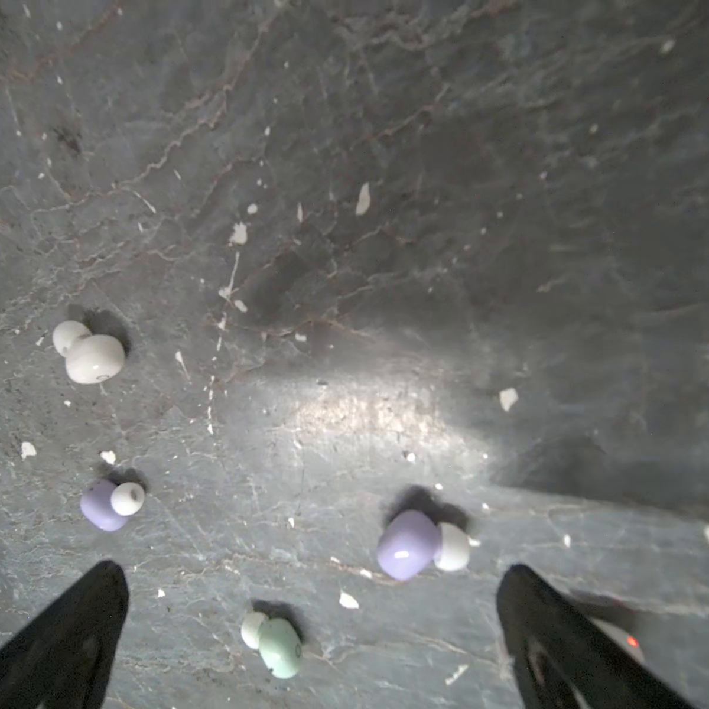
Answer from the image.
To move the mint earbud near <278, 644> onto the spot of the lavender earbud near <415, 545> by the shortest path, which way does it go in the image, left or right? -> right
If I put my fingers on the left side of the lavender earbud near <415, 545>, from the camera's view, are they between the lavender earbud near <415, 545> and the mint earbud near <278, 644>? -> yes
